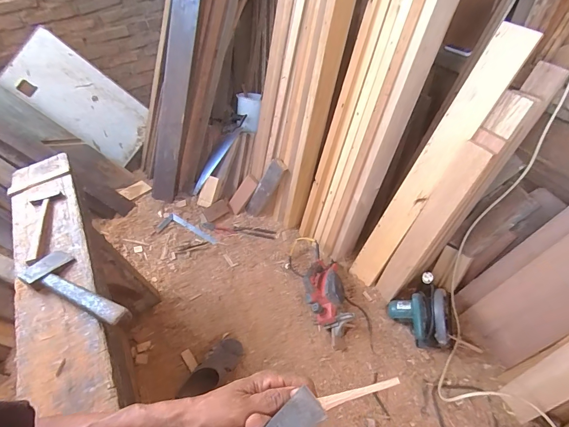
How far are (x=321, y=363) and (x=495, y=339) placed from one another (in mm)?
631

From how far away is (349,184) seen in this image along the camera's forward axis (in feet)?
4.325

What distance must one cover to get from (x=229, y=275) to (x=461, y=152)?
1.026 meters

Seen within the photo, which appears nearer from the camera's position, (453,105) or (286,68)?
(453,105)

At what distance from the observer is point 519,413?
1.039 meters

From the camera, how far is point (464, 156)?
3.369 ft

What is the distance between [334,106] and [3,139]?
1.278 metres

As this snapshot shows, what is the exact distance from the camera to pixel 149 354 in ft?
4.093

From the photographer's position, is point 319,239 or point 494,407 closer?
point 494,407

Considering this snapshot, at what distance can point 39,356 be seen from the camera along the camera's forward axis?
0.682m

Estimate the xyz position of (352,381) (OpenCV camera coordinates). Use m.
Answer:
(0.241, 0.596, 1.166)

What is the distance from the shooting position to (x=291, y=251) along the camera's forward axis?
1532mm

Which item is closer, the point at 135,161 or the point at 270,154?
the point at 270,154

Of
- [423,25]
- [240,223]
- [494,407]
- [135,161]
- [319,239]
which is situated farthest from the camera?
[135,161]

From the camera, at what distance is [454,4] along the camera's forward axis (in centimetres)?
94.4

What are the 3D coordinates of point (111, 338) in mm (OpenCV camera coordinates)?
(-380, 275, 725)

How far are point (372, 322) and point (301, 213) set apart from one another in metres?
0.579

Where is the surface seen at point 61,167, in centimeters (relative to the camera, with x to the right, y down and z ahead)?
(-73.0, -15.2, 107.9)

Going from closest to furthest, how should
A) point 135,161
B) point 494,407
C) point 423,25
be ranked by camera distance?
point 423,25
point 494,407
point 135,161

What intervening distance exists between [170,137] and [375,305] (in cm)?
120.6

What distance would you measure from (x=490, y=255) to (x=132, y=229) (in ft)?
5.092

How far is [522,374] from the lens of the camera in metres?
1.022

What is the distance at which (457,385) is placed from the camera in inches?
44.52
